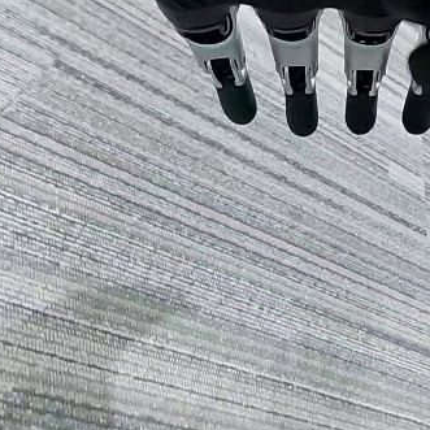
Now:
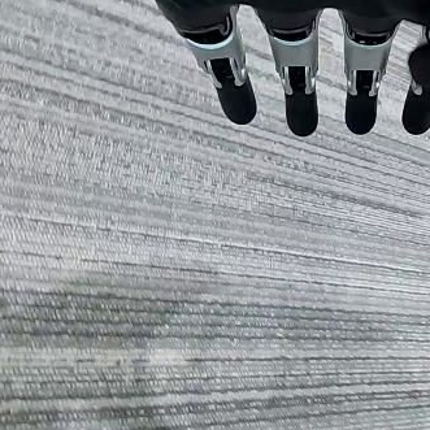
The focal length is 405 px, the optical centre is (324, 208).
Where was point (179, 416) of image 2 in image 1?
out of view
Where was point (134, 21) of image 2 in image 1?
[226, 147]
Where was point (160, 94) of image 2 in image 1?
[234, 216]
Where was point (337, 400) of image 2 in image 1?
out of view
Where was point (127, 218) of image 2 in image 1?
[182, 337]
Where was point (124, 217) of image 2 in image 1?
[179, 336]
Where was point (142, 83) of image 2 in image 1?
[221, 205]
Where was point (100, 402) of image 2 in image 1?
out of view
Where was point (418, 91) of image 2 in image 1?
on the gripper
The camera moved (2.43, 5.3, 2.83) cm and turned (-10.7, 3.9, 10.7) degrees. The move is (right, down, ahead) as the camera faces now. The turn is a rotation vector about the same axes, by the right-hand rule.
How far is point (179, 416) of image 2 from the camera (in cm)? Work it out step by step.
In image 1: out of view, so can't triangulate
Depth ≈ 25.4 cm
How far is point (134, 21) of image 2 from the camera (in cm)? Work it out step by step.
In image 1: (226, 147)
Lens distortion: small
With the camera's turn undone = (226, 147) rotated by (10.7, -3.9, -10.7) degrees = (174, 88)
Parallax in y = 88 - 21 = 67 px
Pixels from centre = 88 - 208 = -120 px
Depth = (focal length · move down - pixels from centre · move ahead) / parallax = (405 · 5.3 - (-120) · 2.83) / 67 = (2146.5 - (-339.6)) / 67 = 2486.1 / 67 = 37.1 cm
